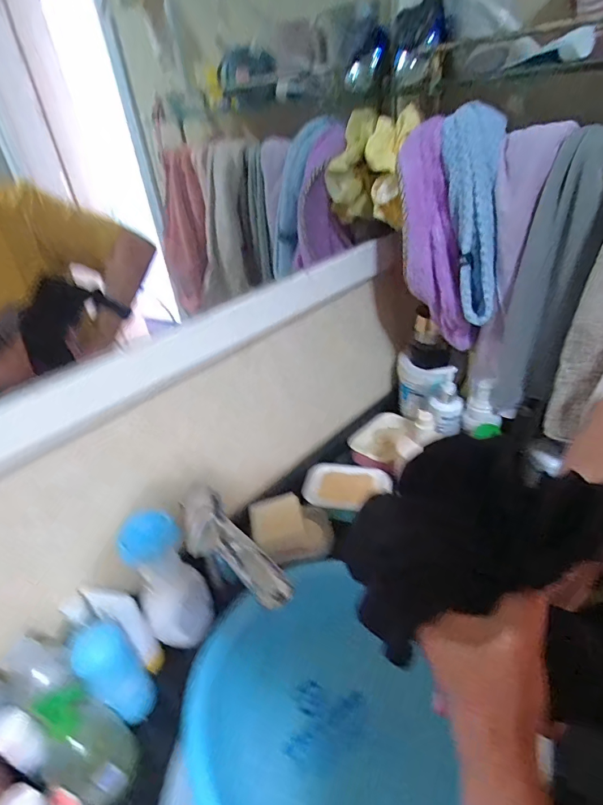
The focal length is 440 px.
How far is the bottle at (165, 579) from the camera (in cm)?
54.2
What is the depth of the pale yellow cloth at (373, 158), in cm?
61.6
